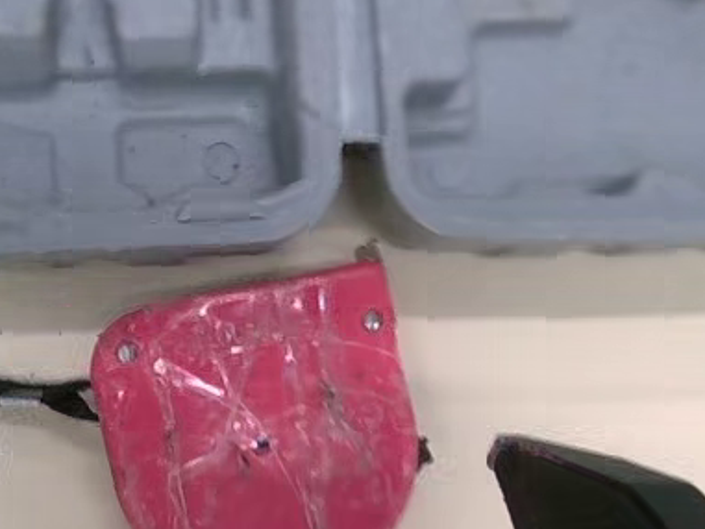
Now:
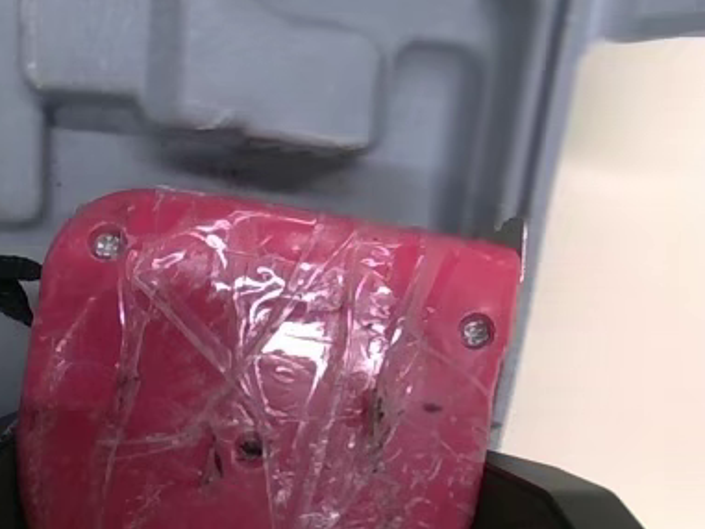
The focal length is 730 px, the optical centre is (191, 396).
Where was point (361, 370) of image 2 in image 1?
moved
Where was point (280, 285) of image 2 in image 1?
moved
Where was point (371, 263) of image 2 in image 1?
moved
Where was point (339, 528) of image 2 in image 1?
moved
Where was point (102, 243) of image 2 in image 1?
moved
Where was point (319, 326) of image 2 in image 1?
moved
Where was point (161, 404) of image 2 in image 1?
moved
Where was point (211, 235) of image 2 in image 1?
moved
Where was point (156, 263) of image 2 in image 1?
moved
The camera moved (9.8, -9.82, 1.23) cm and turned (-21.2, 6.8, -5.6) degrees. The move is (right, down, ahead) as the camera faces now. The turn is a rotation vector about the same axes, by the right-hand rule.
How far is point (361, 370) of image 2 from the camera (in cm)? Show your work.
Match in image 1: it moved, so can't triangulate
Depth by eye ≈ 8.4 cm
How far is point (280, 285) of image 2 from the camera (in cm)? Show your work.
Match in image 1: it moved, so can't triangulate
Depth by eye ≈ 8.2 cm
